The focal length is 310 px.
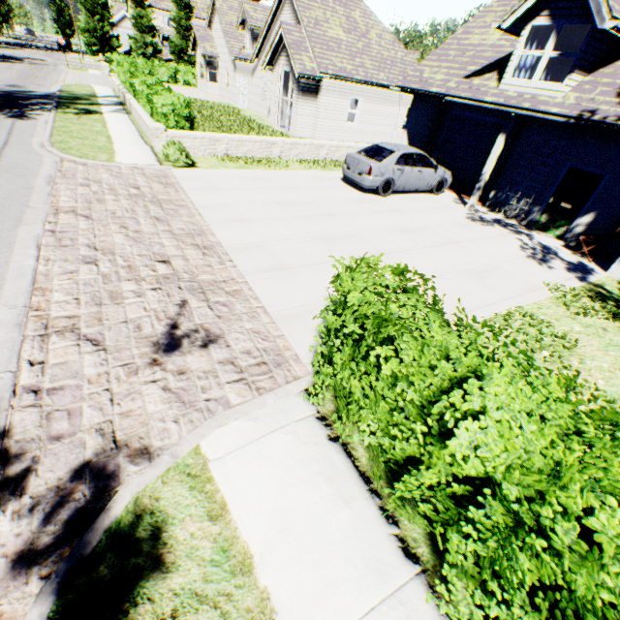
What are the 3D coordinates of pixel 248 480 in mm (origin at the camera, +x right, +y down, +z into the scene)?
(-600, 1659, 3025)

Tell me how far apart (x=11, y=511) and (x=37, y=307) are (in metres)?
2.97

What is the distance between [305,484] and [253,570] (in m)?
0.80

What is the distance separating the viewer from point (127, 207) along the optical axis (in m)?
7.57

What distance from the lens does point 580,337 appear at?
20.1 ft

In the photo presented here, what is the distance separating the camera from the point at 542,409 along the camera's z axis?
2.23 meters

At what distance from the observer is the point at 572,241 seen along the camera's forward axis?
10.5 m

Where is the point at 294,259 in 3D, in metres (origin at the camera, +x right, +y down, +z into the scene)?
(-0.33, -1.13, 6.89)

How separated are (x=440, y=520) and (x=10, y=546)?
11.5 ft

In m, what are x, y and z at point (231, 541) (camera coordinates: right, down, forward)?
(-0.67, 1.95, 2.62)

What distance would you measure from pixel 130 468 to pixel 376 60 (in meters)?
25.2

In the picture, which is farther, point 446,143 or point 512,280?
point 446,143

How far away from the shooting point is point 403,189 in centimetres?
1216

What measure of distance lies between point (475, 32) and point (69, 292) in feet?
57.3

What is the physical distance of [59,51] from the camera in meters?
51.9

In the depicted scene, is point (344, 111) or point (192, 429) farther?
point (344, 111)

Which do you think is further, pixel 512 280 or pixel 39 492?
pixel 512 280

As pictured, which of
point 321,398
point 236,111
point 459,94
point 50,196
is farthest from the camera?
point 236,111

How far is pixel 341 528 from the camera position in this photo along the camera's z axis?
2816mm

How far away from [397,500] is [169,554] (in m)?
1.93

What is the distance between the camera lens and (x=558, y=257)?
31.1 ft

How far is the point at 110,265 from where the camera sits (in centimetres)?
555

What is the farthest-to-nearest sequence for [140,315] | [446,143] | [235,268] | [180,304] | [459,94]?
[446,143]
[459,94]
[235,268]
[180,304]
[140,315]
